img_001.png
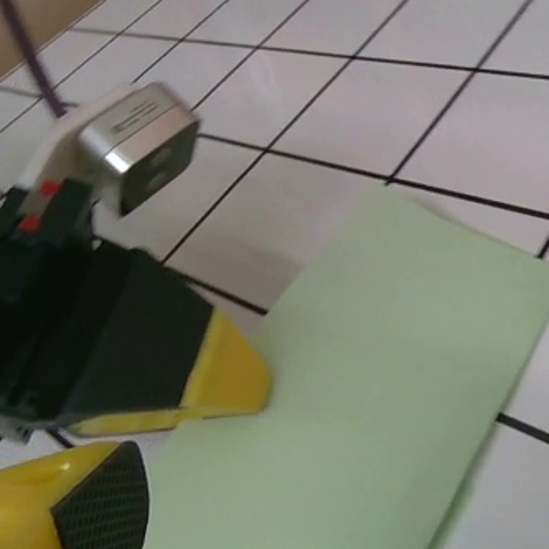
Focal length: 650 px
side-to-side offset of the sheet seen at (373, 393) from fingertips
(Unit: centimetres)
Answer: left by 0.2 cm
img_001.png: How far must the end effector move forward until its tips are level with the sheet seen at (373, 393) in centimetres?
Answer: 13.5 cm
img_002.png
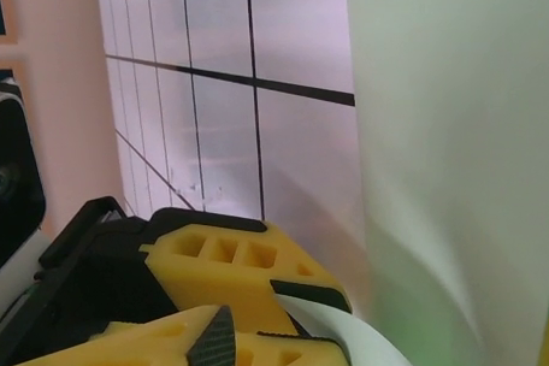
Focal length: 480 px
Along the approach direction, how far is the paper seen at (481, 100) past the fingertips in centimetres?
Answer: 3.1 cm
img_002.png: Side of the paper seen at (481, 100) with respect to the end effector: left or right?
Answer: right
